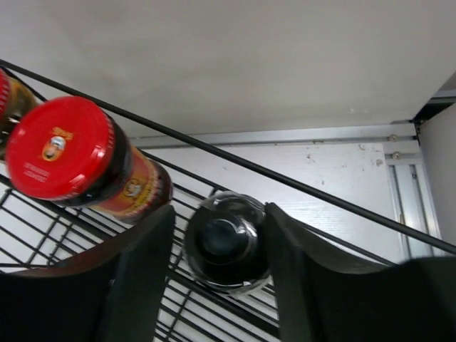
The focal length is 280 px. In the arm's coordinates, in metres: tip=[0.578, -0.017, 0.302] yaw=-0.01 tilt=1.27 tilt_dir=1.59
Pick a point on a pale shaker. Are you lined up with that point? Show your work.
Pale shaker: at (226, 246)
Spot straight below the gripper: (220, 211)
Error right in the image ≈ 0.003 m
Error up in the image ≈ -0.019 m
Image right, in the arm's axes = (cos(yaw), sin(yaw)) = (cos(-0.01), sin(-0.01)) = (1.000, -0.010)
Image up, in the arm's axes = (-sin(yaw), cos(yaw)) = (0.010, 1.000)
Move = error right · image right + error up · image up = 0.003 · (1.000, -0.010) + (-0.019) · (0.010, 1.000) = (0.003, -0.019) m
Target = tip + move = (0.578, -0.017) + (0.003, -0.019) = (0.581, -0.036) m
Distance to move = √(0.003² + (-0.019)²) = 0.019 m
Lined up (within 0.02 m)? 0.019 < 0.02, so yes
